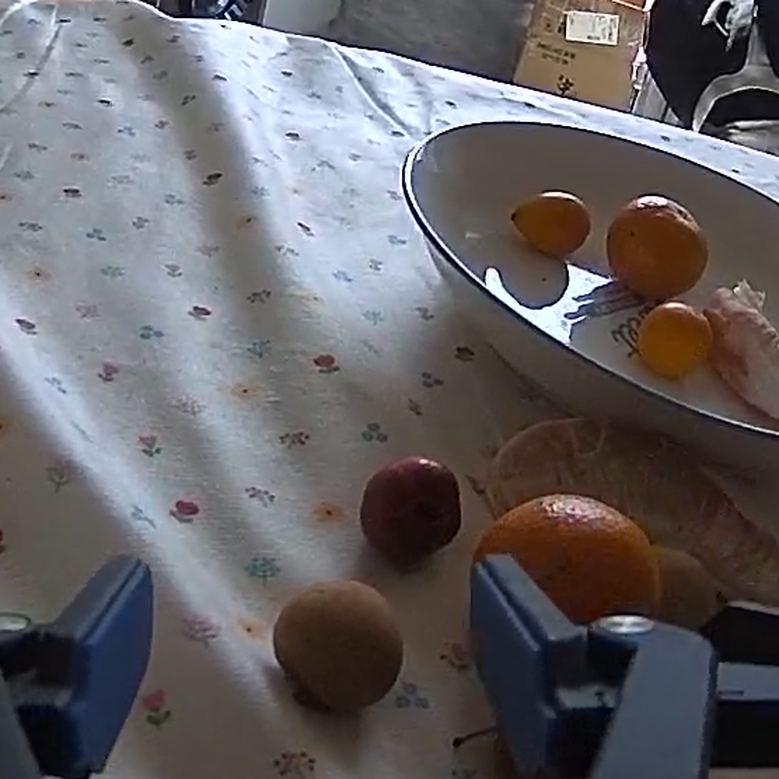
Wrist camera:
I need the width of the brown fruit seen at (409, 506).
1.0 inches
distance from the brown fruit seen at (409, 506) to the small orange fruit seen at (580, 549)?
roughly 1.8 inches
